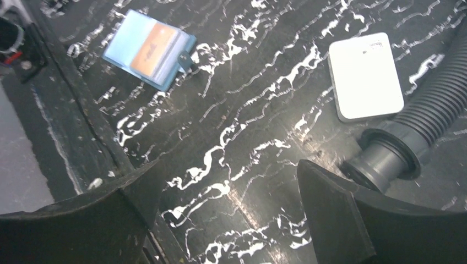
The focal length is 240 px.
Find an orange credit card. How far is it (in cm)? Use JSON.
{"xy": [162, 34], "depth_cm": 38.6}
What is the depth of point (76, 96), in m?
0.44
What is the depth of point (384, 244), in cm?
6.4
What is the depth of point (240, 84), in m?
0.36
